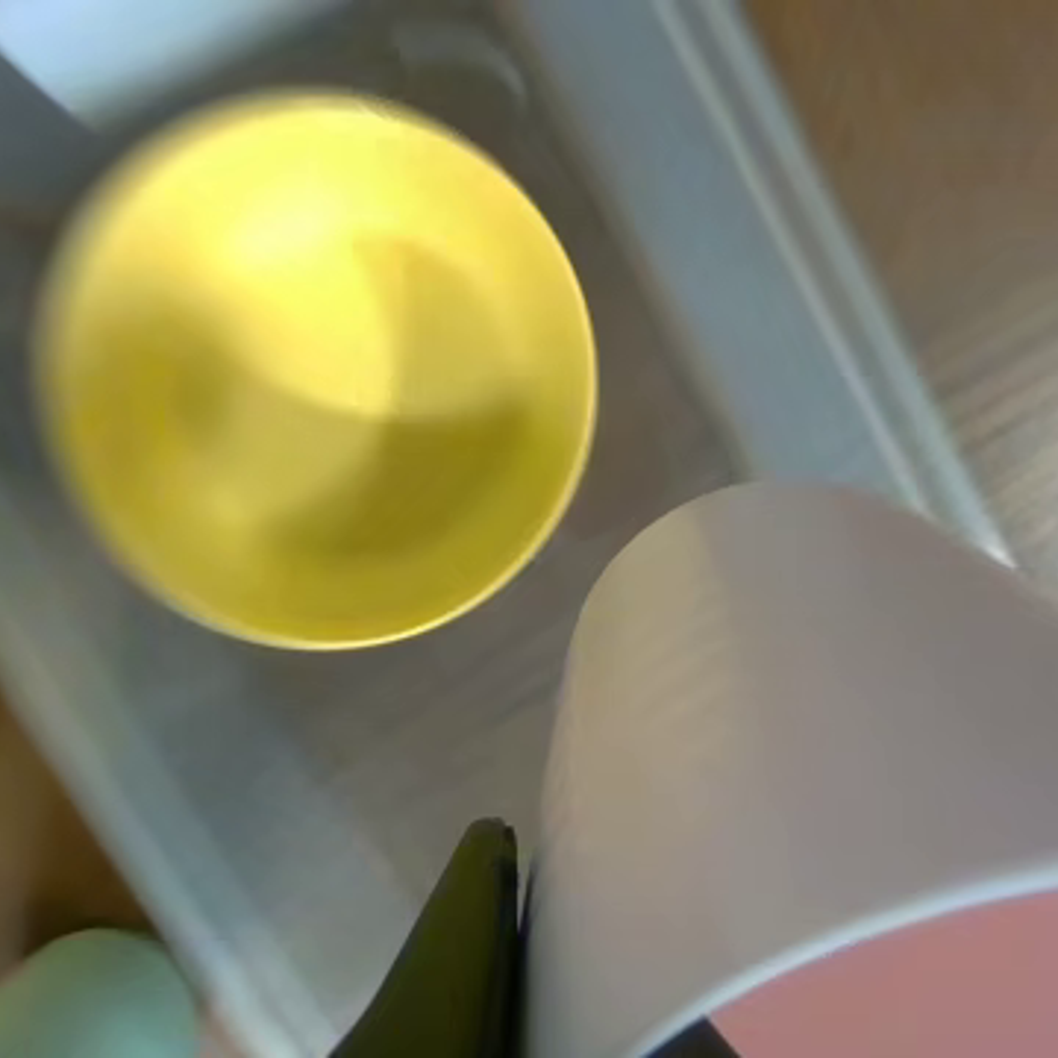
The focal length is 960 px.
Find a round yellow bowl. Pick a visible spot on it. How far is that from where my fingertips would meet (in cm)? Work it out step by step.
Where the fingertips would meet: pixel (534, 869), depth ≈ 9.5 cm
Round yellow bowl: pixel (315, 333), depth ≈ 25.0 cm
Ahead = object depth − fingertip depth = 25.0 − 9.5 = 15.5 cm
Right of the fingertips ≈ -5.9 cm
Down from the fingertips ≈ -8.6 cm
Total distance = √(ahead² + right² + down²) = √(15.5² + (-5.9)² + (-8.6)²) = 18.7 cm
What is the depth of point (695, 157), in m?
0.28
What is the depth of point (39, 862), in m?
0.28
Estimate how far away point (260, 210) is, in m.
0.23
